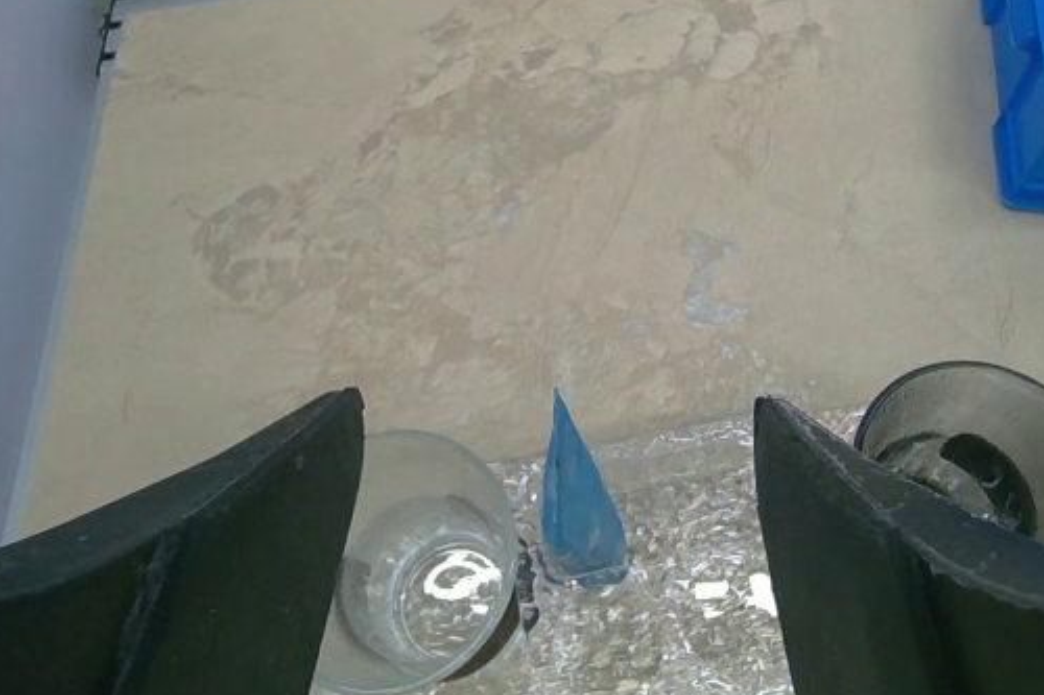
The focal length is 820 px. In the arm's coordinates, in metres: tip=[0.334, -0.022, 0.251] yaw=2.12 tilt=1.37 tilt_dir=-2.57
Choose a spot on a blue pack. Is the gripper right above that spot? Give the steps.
Blue pack: pixel (579, 516)
Where the gripper would land: (622, 611)
Gap right in the picture: about -0.007 m
Gap up in the picture: about 0.013 m
Picture right, in the arm's axes = (cos(yaw), sin(yaw)) = (cos(2.12), sin(2.12)) = (-0.522, 0.853)
Picture up, in the arm's axes = (-sin(yaw), cos(yaw)) = (-0.853, -0.522)
Move = gap right * picture right + gap up * picture up = -0.007 * (-0.522, 0.853) + 0.013 * (-0.853, -0.522) = (-0.007, -0.013) m
Target = tip + move = (0.334, -0.022) + (-0.007, -0.013) = (0.327, -0.035) m
Length of the move = sqrt((-0.007)^2 + (-0.013)^2) = 0.015 m
Lined up (within 0.02 m)? 0.015 < 0.02, so yes
